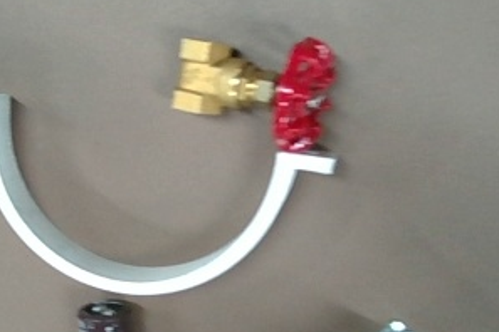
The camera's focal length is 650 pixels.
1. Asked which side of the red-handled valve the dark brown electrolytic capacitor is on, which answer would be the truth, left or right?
Left.
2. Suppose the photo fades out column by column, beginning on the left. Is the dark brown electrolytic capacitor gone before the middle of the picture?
Yes.
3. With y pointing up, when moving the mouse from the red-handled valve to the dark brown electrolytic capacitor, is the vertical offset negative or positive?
Negative.
